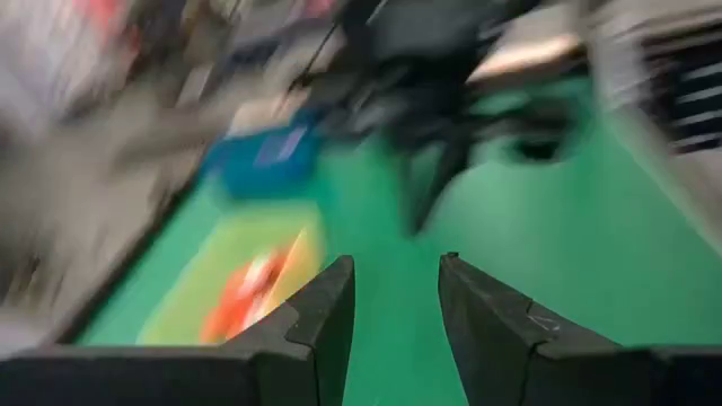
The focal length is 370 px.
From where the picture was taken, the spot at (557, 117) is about 24.8 centimeters away.
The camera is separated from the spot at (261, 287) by 38.4 centimeters.
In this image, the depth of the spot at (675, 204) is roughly 34.6 centimeters.
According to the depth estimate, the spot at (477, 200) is 41.9 centimeters from the camera.
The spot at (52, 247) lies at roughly 216.3 centimeters from the camera.
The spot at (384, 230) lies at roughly 42.4 centimeters from the camera.
